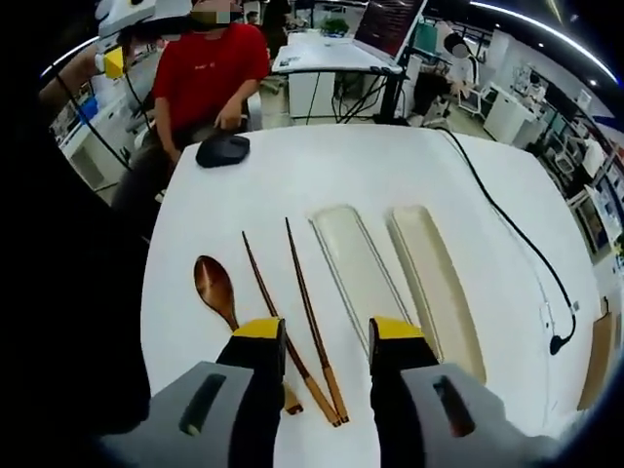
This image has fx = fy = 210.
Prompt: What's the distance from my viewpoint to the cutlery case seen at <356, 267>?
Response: 21.6 centimeters.

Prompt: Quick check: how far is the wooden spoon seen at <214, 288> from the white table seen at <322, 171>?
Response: 21.2 centimeters.

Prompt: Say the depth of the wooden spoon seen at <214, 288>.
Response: 18.2 centimeters.

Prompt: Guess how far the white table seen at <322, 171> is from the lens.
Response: 29.5 centimeters.

